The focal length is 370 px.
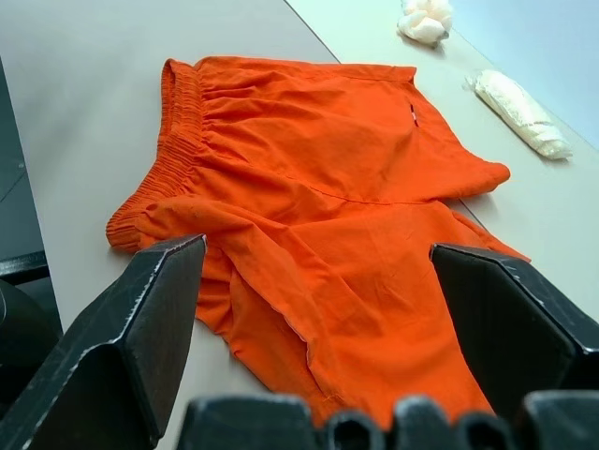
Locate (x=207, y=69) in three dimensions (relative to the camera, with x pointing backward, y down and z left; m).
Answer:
(-0.370, -0.155, 0.088)

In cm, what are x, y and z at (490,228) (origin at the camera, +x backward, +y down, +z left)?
(-37.1, 0.5, -19.8)

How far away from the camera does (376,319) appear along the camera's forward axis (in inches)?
10.06

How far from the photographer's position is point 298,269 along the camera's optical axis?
26.1 centimetres

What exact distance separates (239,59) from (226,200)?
0.603 ft

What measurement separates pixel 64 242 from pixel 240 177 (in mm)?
131

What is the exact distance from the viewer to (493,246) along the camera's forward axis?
337 millimetres

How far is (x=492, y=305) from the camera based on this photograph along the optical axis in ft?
0.244

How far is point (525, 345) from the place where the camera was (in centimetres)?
6.5

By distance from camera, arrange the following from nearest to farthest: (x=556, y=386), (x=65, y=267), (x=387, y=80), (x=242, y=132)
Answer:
(x=556, y=386)
(x=65, y=267)
(x=242, y=132)
(x=387, y=80)

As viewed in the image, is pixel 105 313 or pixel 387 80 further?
pixel 387 80

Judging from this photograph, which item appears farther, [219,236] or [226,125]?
[226,125]

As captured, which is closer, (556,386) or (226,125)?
(556,386)

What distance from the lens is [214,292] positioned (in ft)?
0.755

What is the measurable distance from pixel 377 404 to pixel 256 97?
29.0cm

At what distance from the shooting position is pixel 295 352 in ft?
0.704

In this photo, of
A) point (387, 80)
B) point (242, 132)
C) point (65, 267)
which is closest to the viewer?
point (65, 267)

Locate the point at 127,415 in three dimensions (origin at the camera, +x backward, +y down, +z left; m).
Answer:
(-0.061, 0.032, 0.028)

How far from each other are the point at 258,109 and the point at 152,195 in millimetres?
143

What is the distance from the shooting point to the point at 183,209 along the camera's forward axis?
0.748ft

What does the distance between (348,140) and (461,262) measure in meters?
0.277

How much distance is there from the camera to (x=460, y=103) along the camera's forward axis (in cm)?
52.0

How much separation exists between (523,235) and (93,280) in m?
0.395
